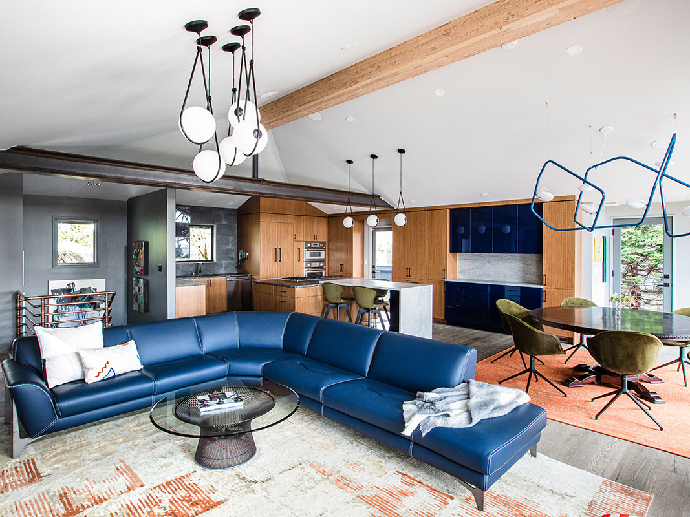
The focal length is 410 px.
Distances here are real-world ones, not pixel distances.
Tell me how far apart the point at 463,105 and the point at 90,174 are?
4386 millimetres

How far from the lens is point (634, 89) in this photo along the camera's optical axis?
372 centimetres

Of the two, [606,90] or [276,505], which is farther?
[606,90]

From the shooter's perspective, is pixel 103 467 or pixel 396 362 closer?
pixel 103 467

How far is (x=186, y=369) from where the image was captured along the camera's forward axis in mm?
3610

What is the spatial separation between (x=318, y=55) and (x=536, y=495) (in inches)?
127

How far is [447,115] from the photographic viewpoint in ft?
16.0

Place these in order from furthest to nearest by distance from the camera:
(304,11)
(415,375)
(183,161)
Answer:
1. (183,161)
2. (415,375)
3. (304,11)

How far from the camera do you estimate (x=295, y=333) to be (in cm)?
440

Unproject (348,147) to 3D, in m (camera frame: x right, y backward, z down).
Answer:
(0.06, -6.39, -1.72)

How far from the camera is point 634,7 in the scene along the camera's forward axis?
2.89 metres

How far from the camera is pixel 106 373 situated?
331 cm

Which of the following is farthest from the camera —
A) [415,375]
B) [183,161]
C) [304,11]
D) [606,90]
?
[183,161]

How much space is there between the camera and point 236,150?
258 cm

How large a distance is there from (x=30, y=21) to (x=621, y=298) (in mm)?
5785

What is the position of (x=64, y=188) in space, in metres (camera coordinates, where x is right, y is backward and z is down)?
(-4.69, -6.89, -1.18)

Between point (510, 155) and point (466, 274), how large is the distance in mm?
3182

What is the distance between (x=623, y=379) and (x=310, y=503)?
3.15 meters

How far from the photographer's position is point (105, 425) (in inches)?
129

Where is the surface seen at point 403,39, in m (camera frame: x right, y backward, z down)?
(0.45, -3.11, -1.66)

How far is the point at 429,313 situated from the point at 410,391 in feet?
10.5

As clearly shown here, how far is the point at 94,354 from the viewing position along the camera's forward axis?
131 inches

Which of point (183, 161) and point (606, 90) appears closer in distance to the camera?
point (606, 90)
